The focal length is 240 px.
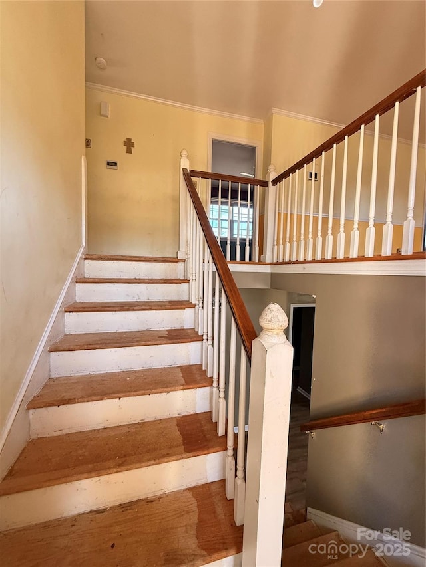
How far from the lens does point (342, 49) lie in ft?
8.25

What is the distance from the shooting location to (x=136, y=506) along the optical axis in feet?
3.35

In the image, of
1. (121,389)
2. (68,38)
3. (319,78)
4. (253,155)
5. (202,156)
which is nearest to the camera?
(121,389)

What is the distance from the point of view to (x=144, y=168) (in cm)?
334

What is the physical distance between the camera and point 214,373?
129 centimetres

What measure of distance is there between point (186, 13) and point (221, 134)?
1.46 metres

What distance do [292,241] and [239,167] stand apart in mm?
3058

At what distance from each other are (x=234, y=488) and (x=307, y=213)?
138 inches

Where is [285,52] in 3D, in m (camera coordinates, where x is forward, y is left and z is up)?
(2.57, -0.77, 2.45)

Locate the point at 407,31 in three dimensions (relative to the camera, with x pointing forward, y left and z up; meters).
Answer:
(2.31, -1.86, 2.41)

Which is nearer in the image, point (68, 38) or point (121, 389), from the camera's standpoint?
point (121, 389)

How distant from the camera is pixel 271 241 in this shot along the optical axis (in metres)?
2.73

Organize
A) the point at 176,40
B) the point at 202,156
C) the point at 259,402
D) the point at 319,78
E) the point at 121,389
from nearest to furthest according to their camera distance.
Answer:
the point at 259,402
the point at 121,389
the point at 176,40
the point at 319,78
the point at 202,156

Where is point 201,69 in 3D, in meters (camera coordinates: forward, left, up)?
(2.78, 0.13, 2.46)

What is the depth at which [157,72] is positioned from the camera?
2.83m

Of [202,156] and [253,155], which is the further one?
[253,155]

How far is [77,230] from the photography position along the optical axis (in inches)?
74.8

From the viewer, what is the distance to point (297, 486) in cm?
312

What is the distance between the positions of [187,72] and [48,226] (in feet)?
8.72

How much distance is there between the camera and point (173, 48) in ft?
8.32

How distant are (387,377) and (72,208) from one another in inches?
95.4

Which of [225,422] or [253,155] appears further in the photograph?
[253,155]

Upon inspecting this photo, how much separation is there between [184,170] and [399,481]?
9.15 ft
